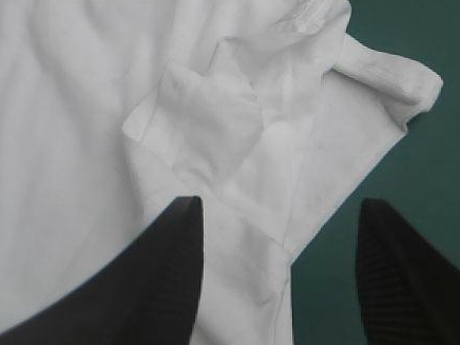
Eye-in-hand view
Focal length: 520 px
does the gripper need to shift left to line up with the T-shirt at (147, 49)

Yes.

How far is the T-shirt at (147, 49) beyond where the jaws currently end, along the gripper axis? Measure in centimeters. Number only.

21.2

